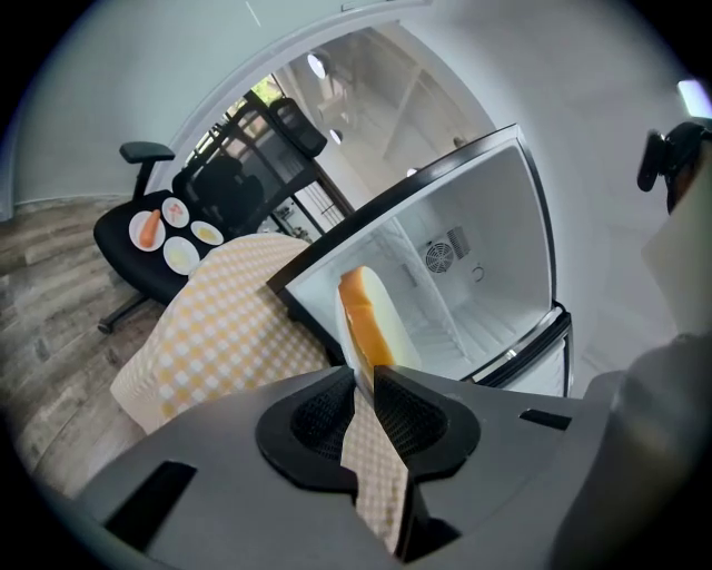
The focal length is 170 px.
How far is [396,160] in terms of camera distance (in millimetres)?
3318

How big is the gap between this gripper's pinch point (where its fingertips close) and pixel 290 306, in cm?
16.1

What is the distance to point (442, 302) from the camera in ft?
0.92

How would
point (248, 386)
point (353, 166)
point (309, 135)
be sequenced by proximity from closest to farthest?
1. point (248, 386)
2. point (309, 135)
3. point (353, 166)

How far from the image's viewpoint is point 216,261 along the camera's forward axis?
0.20 m

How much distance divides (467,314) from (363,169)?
399.4 centimetres

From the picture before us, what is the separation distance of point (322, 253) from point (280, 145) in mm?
826

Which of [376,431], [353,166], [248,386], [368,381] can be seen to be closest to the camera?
[368,381]

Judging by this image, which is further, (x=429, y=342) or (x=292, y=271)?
(x=429, y=342)

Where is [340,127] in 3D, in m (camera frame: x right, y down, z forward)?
(-0.420, -3.525, 2.988)

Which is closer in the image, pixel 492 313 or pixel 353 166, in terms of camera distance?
pixel 492 313

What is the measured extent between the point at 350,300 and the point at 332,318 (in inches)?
6.04

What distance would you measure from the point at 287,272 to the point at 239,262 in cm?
10.9

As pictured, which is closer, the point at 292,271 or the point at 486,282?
the point at 292,271

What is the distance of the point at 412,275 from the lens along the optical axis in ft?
1.45

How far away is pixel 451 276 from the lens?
17.53 inches

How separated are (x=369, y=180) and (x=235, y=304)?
4.08 m

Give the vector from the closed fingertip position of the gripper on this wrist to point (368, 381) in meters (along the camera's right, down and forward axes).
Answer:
(-0.002, 0.014, -0.004)

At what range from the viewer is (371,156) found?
10.775 ft

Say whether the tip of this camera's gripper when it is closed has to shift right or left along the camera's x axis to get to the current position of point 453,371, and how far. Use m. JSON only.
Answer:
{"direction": "right", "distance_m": 0.207}

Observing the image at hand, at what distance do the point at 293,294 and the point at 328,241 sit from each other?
90mm

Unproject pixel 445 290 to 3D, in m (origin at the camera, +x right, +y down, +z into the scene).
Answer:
(0.250, 0.020, 0.459)

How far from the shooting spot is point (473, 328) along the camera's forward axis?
1.243 feet

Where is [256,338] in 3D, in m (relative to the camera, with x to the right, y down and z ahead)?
(-0.134, 0.073, 0.192)

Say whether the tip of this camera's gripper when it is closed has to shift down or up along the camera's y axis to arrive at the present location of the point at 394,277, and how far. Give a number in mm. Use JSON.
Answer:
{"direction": "up", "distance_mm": 68}

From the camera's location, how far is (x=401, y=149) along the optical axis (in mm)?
3206

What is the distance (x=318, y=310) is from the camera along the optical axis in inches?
9.69
